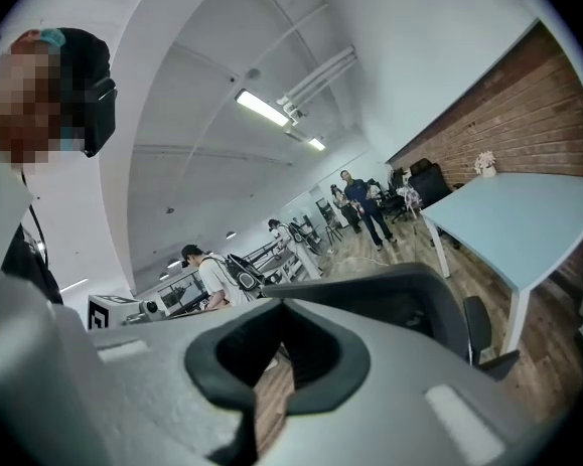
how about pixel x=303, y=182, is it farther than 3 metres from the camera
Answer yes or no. yes
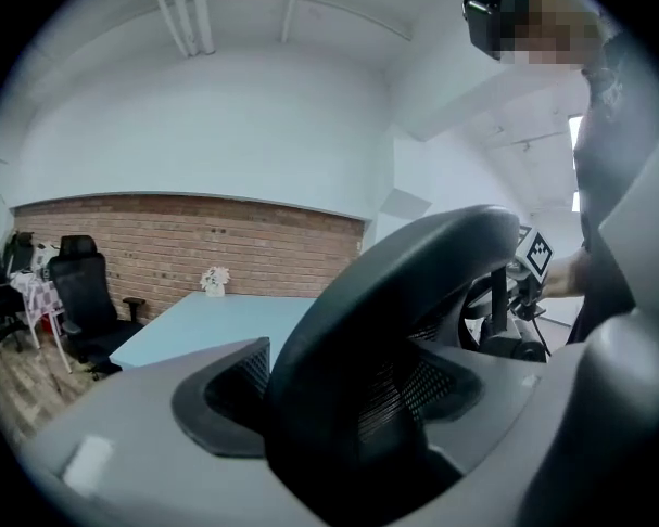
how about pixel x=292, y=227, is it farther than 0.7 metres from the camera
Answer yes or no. yes
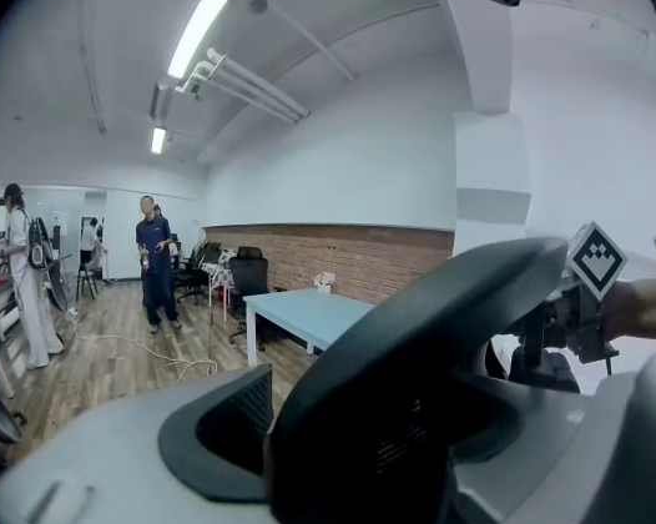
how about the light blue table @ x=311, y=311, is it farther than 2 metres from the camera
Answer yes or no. no
